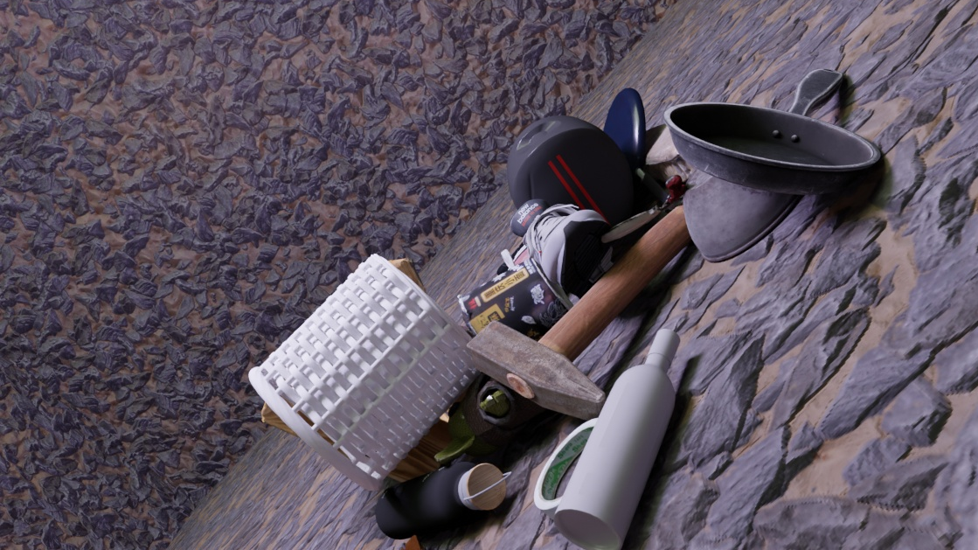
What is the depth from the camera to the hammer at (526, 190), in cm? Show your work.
Opposite edges: (576, 118), (514, 263)
Actual span across the line of sight ≈ 27.7 cm
Apparent span = sqrt((576 - 514)^2 + (263 - 118)^2) = 158 px
Focal length ≈ 800 px
Depth = focal length * actual span / apparent span = 800 * 27.7 / 158 = 140.3 cm
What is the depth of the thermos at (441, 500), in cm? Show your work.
Opposite edges: (378, 524), (508, 474)
Actual span across the line of sight ≈ 14.5 cm
Apparent span = sqrt((508 - 378)^2 + (524 - 474)^2) = 139 px
Depth = focal length * actual span / apparent span = 800 * 14.5 / 139 = 83.5 cm
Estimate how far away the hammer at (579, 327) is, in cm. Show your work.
Opposite edges: (475, 365), (688, 232)
Actual span across the line of sight ≈ 26.2 cm
Apparent span = sqrt((688 - 475)^2 + (365 - 232)^2) = 251 px
Depth = focal length * actual span / apparent span = 800 * 26.2 / 251 = 83.5 cm
